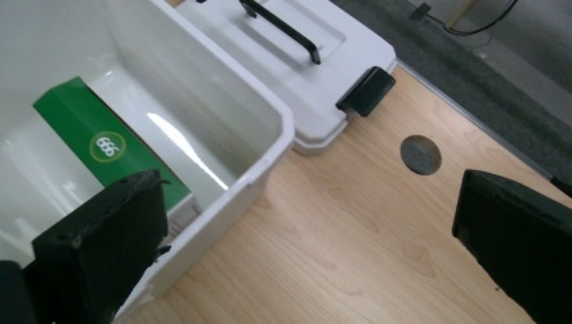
Locate a green box with one point. (Use 'can't see it' if it's out of view.)
(100, 145)
Find the grey round plug. Give the pixel, then the depth in m. (Use 'can't see it' if it's out of view.)
(420, 155), 0.330 meters
Which is nearer in depth, the point at (232, 45) or the point at (308, 282)? Tell me briefly.
The point at (308, 282) is the nearer one.
